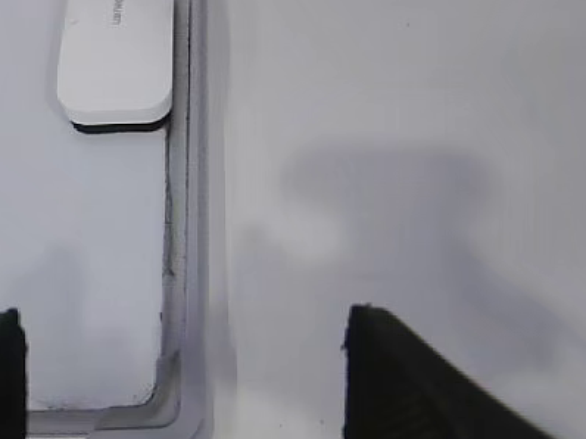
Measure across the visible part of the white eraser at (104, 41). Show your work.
Physical size ≈ 6.1 cm
Edge pixels: (63, 41), (173, 43)
Size in the image = √((173 − 63)² + (43 − 41)²) = 110 px
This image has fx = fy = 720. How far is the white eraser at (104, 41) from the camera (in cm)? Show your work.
Distance = focal length × physical size ÷ size in the image = 720 × 6.1 ÷ 110 = 39.9 cm
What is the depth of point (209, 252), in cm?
36.0
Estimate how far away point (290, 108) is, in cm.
41.2
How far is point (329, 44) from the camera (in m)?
0.439
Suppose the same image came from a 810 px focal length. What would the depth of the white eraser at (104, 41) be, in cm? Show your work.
Distance = focal length × physical size ÷ size in the image = 810 × 6.1 ÷ 110 = 44.9 cm
